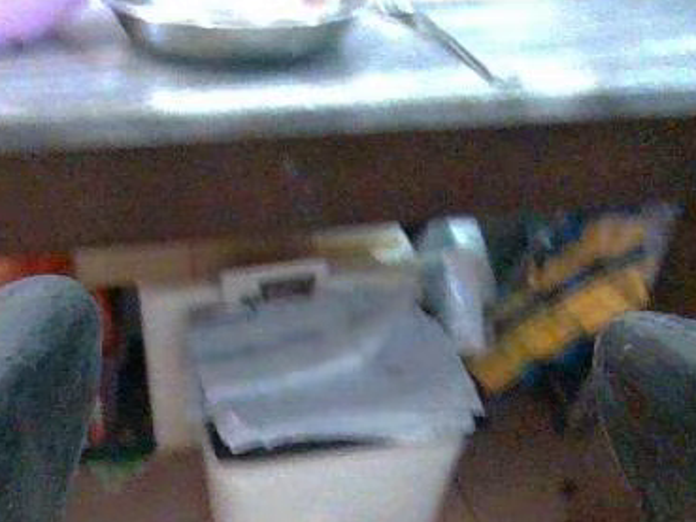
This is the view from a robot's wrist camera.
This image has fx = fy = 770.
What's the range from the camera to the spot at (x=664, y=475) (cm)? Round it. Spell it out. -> nine centimetres
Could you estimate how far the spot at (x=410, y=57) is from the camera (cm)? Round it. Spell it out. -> forty-six centimetres
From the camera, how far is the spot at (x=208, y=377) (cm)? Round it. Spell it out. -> eighty-seven centimetres
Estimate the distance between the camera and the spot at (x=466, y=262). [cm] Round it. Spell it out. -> one hundred six centimetres
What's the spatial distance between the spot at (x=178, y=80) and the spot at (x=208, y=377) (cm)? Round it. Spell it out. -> fifty-three centimetres
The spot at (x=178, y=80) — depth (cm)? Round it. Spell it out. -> forty centimetres
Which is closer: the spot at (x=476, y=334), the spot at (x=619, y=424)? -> the spot at (x=619, y=424)
